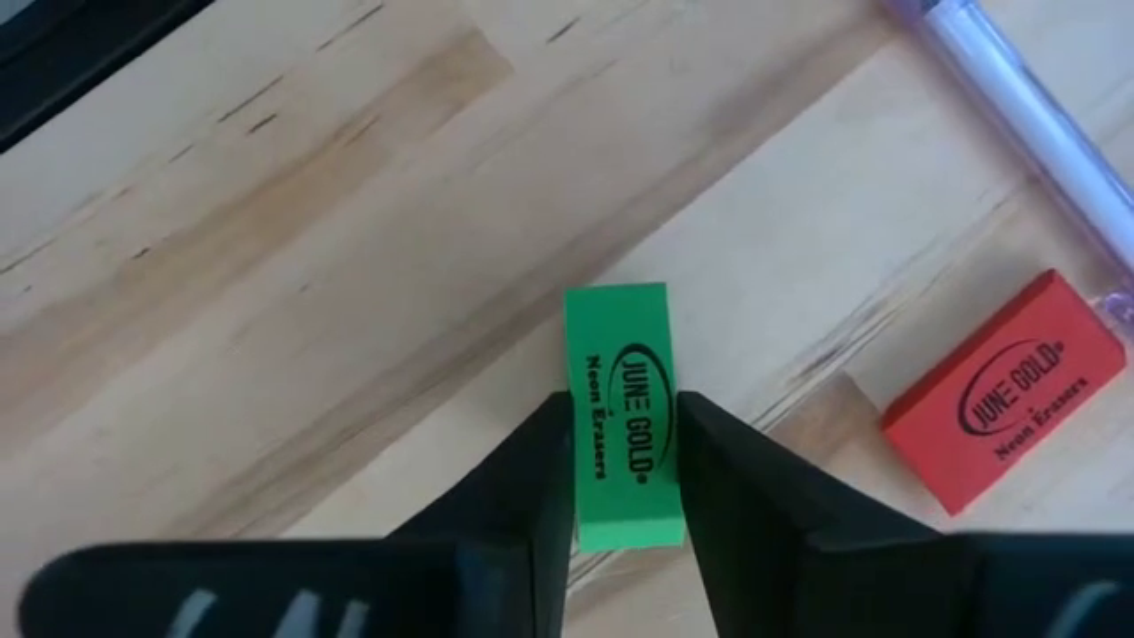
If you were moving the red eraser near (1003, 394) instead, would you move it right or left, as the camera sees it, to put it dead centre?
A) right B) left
B) left

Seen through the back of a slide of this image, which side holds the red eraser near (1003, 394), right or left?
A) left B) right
A) left

